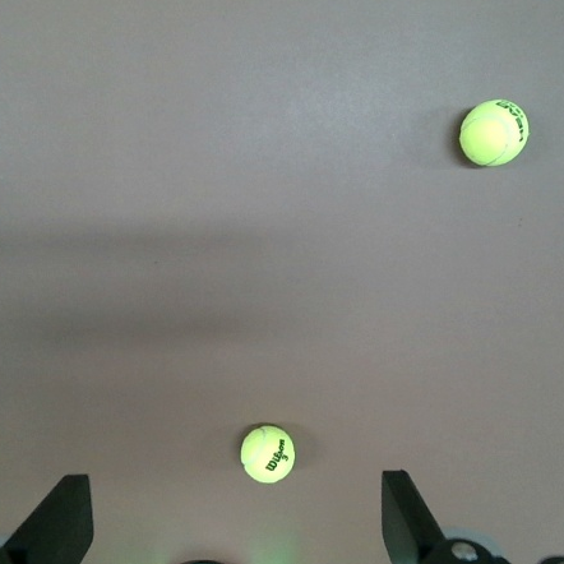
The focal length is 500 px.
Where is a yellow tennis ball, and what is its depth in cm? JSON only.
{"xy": [494, 130], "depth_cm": 49.8}
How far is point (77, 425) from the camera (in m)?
0.651
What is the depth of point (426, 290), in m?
0.600
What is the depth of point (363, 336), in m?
0.616
